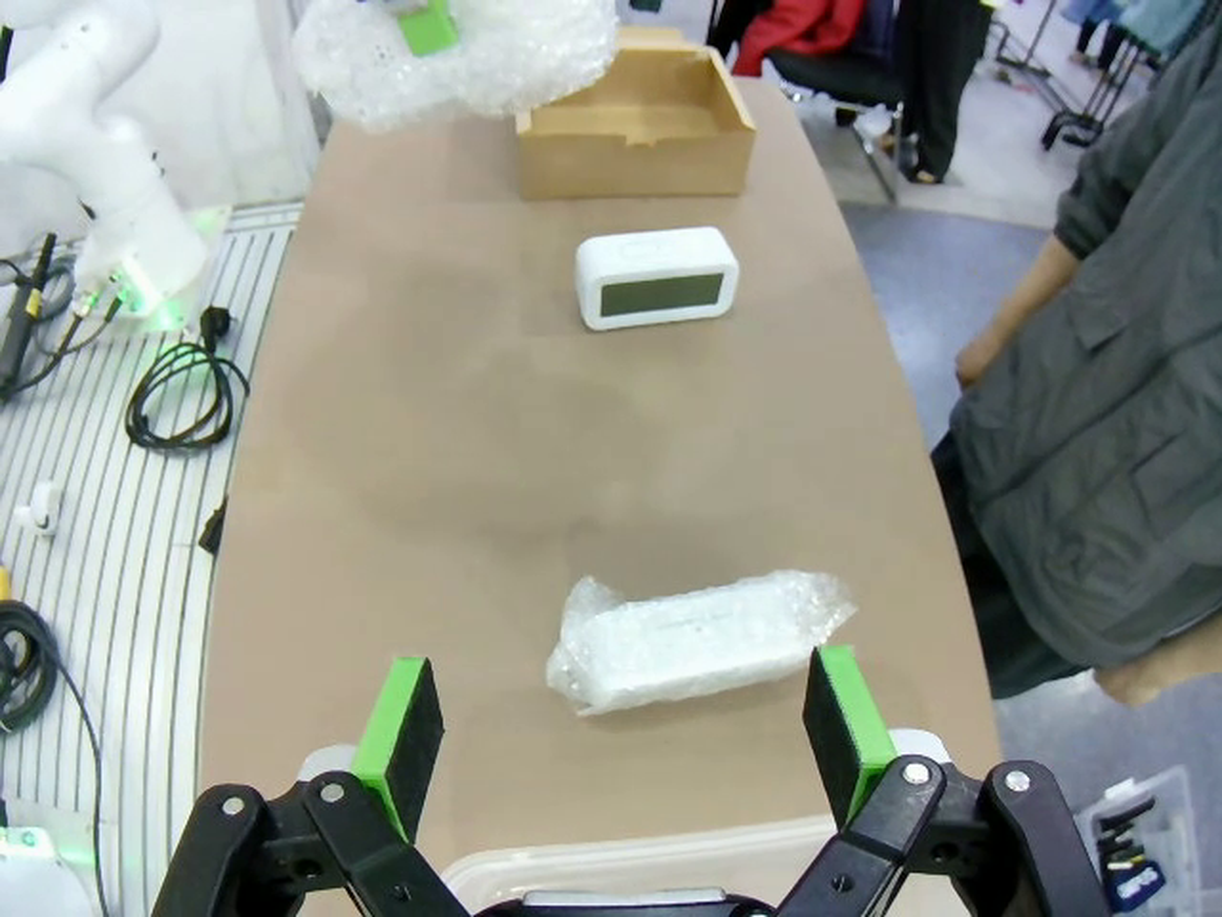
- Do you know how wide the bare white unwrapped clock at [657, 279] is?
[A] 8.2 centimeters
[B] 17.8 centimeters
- [A] 8.2 centimeters
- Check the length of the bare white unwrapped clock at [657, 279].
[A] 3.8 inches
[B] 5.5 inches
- [B] 5.5 inches
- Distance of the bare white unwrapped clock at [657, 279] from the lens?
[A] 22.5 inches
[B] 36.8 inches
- [A] 22.5 inches
